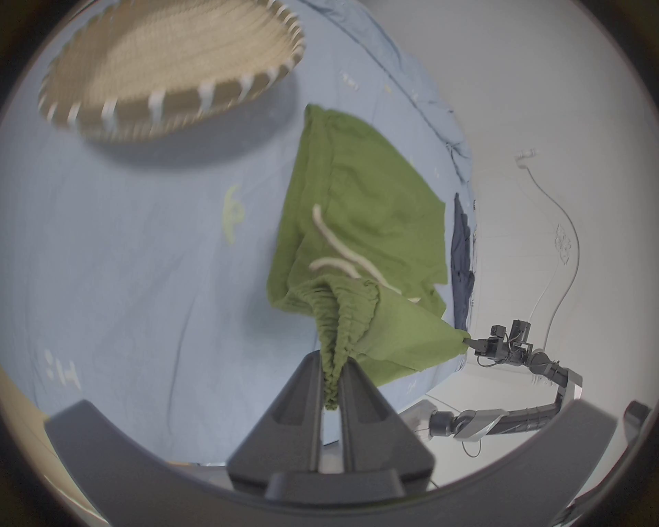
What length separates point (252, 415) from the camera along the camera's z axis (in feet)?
0.484

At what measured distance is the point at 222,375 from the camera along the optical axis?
13.6cm

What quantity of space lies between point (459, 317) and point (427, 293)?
0.381 meters

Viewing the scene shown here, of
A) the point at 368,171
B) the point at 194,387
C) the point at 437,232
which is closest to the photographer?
the point at 194,387

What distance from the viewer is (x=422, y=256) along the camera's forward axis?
1.184 feet

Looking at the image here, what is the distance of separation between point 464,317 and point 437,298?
0.389 meters

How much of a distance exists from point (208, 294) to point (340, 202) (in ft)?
0.555

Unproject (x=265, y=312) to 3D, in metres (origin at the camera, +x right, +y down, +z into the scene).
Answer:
(-0.064, 0.048, 0.167)

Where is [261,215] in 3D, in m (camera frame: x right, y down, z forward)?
(-0.068, -0.047, 0.165)

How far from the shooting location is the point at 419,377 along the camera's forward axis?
40.3 cm

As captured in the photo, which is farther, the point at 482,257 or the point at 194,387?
the point at 482,257

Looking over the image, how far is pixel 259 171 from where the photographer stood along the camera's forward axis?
0.162 meters

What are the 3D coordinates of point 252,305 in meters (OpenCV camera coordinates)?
(-0.074, 0.040, 0.159)

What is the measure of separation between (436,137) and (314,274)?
2.642ft

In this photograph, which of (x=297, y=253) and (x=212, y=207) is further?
(x=297, y=253)

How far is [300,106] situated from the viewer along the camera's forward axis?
0.615 feet

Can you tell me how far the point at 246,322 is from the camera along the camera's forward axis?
0.155m

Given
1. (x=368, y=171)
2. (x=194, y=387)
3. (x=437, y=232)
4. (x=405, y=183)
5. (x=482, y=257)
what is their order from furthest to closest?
(x=482, y=257) > (x=437, y=232) > (x=405, y=183) > (x=368, y=171) > (x=194, y=387)

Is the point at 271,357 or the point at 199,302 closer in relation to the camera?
the point at 199,302

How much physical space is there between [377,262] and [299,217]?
13.0cm

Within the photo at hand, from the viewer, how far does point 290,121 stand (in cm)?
18.0

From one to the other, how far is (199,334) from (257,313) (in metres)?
0.057

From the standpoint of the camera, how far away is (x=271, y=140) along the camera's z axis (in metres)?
0.167
